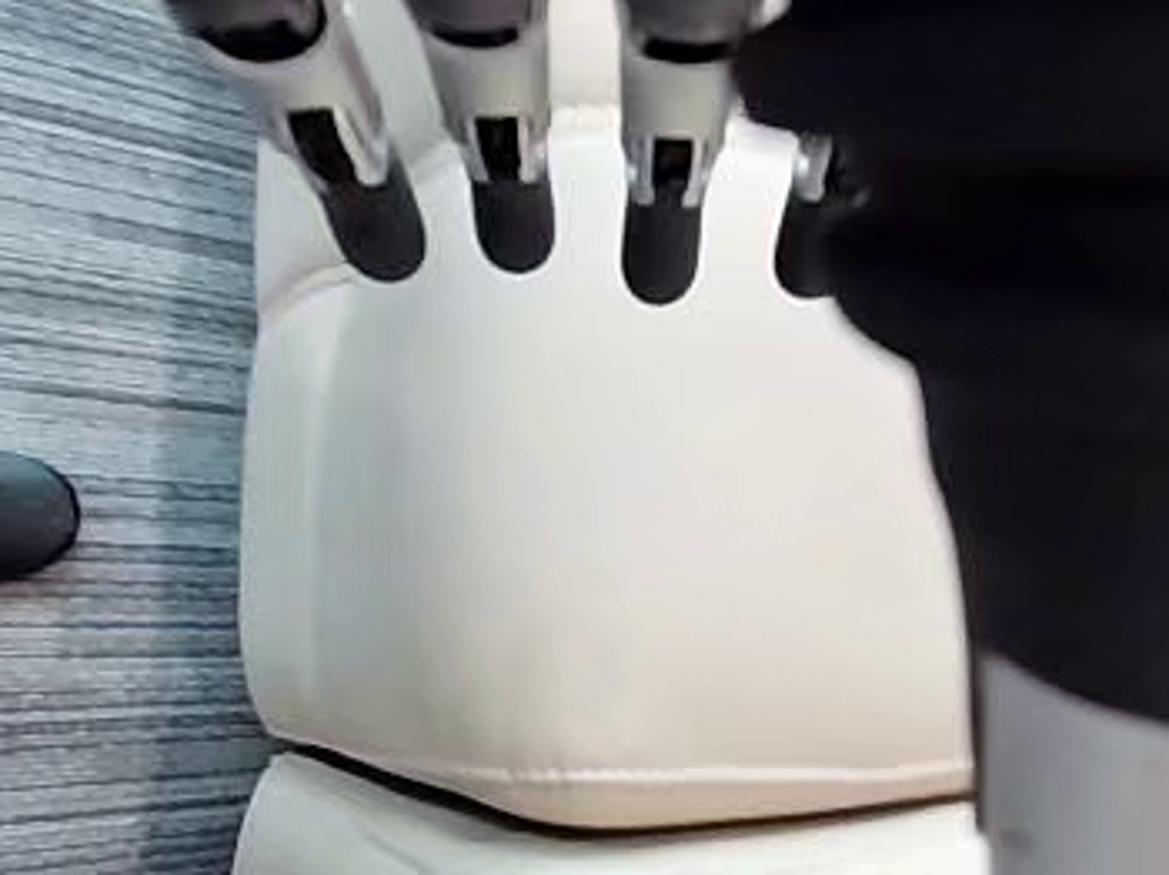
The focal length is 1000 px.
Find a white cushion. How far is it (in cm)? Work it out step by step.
Location: (599, 556)
Endpoints: (554, 130), (620, 821)
Span in the image = sqrt((620 - 554)**2 + (821 - 130)**2) = 694 px
True span ~ 19.8 cm
Distance = focal length * true span / span in the image = 1000 * 19.8 / 694 = 28.5 cm
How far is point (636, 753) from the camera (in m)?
0.275
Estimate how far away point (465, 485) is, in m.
0.289
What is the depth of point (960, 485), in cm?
6.1
